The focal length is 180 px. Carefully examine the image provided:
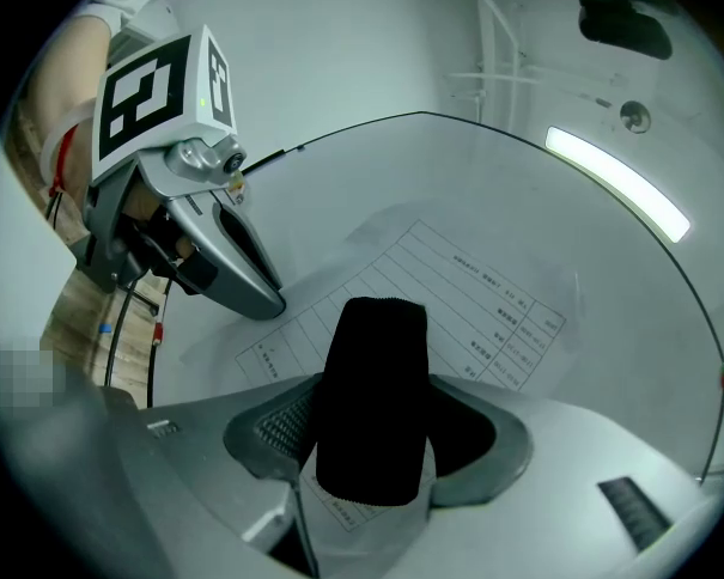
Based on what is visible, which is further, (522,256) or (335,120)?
(335,120)

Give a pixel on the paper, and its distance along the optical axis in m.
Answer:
(466, 290), 0.131 m

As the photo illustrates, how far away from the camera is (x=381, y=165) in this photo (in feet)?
0.95

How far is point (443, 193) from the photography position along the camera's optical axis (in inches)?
8.13

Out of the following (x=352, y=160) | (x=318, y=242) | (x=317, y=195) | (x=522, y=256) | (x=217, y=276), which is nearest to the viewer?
(x=217, y=276)

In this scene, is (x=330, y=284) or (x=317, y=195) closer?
(x=330, y=284)

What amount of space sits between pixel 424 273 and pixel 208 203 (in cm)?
17.0

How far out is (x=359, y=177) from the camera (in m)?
0.28

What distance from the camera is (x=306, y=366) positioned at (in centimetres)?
12.7

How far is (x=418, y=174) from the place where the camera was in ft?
0.81

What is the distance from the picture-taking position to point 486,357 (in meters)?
0.10

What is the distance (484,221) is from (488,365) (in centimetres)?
14.9

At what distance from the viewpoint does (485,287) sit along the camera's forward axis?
12.8 centimetres

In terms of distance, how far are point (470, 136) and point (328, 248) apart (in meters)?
0.48

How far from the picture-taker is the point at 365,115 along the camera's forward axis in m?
0.58

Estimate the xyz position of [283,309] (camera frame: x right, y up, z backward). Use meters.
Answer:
(-0.064, -0.016, -0.141)

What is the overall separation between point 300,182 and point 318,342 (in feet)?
1.10

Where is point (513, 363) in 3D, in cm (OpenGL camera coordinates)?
(10.2, -5.1, -9.5)
